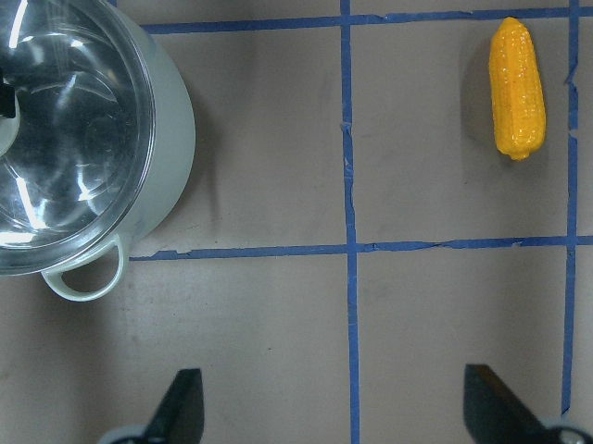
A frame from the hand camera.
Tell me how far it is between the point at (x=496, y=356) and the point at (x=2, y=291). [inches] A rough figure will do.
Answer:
22 inches.
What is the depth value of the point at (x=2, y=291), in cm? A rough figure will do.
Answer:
47 centimetres.
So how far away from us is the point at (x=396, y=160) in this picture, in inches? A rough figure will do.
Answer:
18 inches.
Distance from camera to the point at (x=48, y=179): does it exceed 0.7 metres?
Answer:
No.
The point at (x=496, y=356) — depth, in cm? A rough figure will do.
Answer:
47 centimetres.
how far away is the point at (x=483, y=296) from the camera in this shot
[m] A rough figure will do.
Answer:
0.47 metres.
